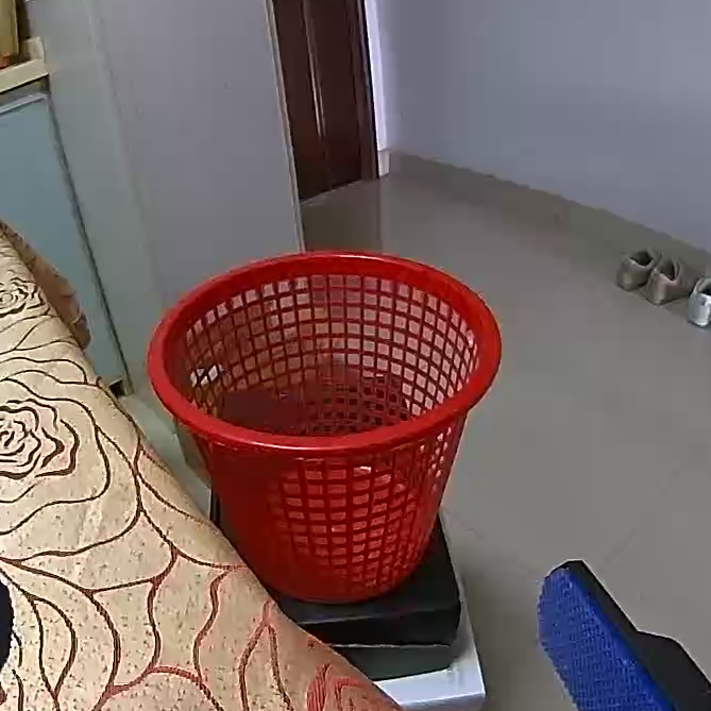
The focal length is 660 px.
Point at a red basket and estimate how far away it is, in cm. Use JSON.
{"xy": [324, 384], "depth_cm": 50.5}
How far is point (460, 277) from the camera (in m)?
1.724
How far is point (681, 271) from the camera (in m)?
1.506
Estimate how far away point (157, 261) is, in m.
1.065
